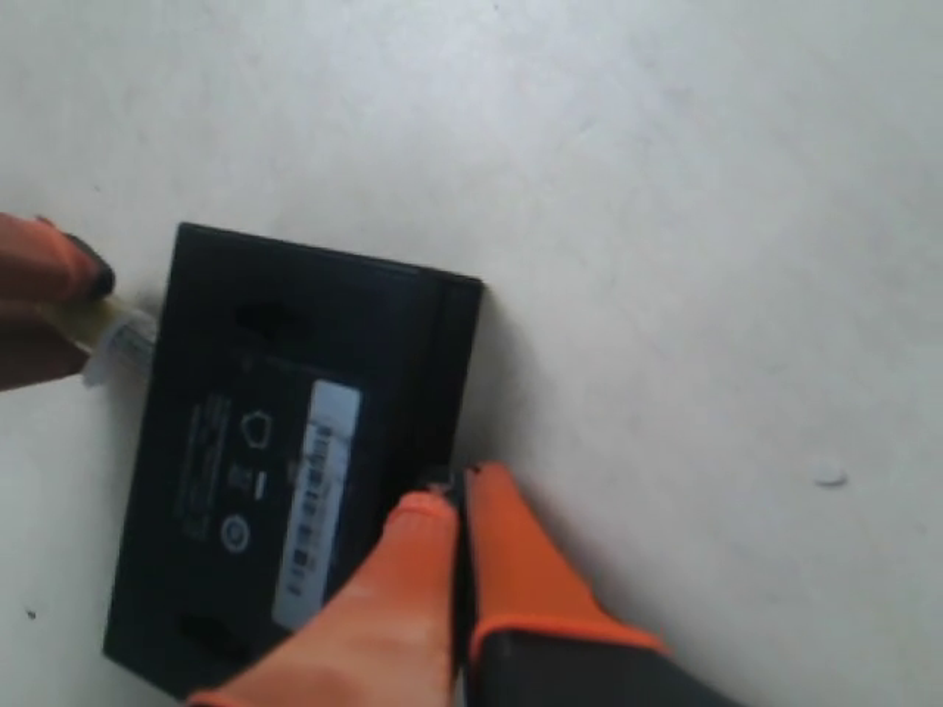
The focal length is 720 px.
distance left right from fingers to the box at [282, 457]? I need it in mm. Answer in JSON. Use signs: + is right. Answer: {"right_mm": -29}
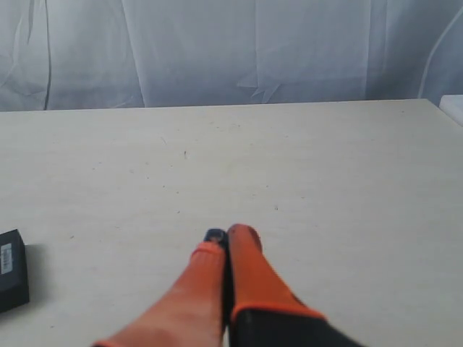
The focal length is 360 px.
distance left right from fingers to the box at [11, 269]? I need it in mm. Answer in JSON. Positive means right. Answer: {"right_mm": -191}
